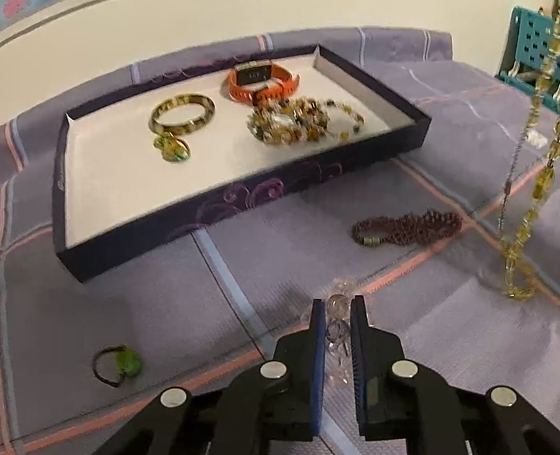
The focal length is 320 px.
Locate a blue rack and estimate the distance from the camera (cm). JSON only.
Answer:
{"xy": [538, 44], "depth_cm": 54.2}

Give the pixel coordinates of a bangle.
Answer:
(182, 111)

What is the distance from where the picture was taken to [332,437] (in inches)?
4.63

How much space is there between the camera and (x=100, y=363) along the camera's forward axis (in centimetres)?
14.2

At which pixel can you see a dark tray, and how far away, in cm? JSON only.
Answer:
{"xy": [249, 194], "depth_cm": 20.3}

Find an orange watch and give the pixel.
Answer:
[262, 82]

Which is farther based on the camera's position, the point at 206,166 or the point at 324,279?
the point at 206,166

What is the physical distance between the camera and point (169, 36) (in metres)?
0.33

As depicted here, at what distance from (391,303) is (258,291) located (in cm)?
7.3

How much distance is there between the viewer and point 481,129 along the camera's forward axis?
0.29m

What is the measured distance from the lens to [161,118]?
0.928 ft

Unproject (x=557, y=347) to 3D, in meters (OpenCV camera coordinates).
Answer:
(0.160, 0.074, 0.127)

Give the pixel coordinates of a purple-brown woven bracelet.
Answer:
(407, 229)

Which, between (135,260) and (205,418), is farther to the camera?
(135,260)

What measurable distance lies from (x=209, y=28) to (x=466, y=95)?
350 mm

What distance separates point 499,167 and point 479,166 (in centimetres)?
2.5

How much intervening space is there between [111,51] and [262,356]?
36.4cm

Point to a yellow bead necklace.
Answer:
[548, 149]

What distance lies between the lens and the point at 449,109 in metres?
0.32

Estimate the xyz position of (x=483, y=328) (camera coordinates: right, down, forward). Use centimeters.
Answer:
(11.1, 5.7, 14.6)

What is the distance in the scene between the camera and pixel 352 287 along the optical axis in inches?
6.72

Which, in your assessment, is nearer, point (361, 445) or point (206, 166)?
point (361, 445)

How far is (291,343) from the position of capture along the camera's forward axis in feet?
0.31
